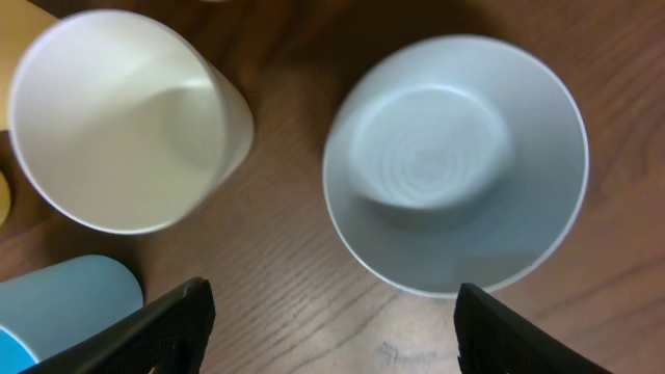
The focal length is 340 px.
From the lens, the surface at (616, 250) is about 20.5 cm away.
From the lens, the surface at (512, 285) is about 21.0 cm away.
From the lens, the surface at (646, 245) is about 20.4 cm away.
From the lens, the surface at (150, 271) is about 21.4 cm away.
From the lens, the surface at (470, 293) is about 8.5 cm away.
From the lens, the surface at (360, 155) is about 19.7 cm away.
